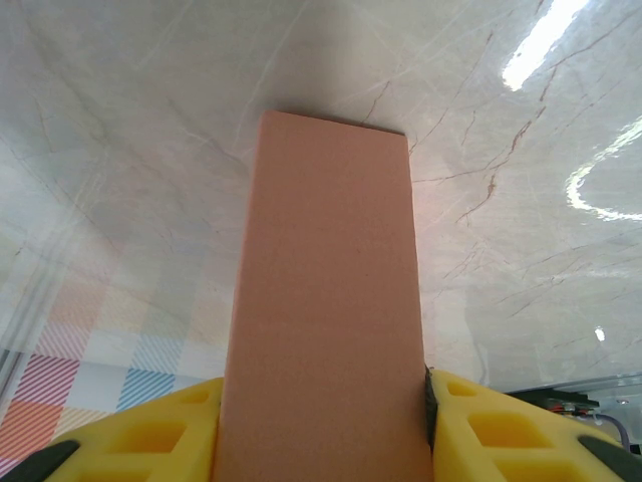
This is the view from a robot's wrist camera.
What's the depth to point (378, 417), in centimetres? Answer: approximately 7.6 centimetres
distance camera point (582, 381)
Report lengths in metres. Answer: approximately 0.367 metres
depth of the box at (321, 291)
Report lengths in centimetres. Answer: approximately 8.5 centimetres
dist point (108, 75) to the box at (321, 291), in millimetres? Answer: approximately 79 millimetres
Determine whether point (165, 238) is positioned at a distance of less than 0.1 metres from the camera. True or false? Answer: false
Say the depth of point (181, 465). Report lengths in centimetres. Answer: approximately 5.5 centimetres
